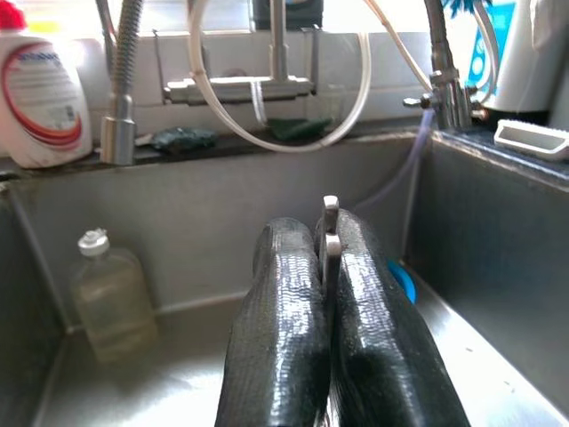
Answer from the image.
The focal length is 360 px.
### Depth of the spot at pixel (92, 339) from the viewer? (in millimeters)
404 millimeters.

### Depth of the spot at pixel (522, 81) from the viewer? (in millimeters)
406 millimeters.

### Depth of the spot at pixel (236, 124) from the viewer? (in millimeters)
400 millimeters.

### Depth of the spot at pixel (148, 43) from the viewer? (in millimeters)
390 millimeters.

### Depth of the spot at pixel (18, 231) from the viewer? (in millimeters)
374 millimeters.

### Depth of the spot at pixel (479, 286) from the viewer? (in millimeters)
420 millimeters.

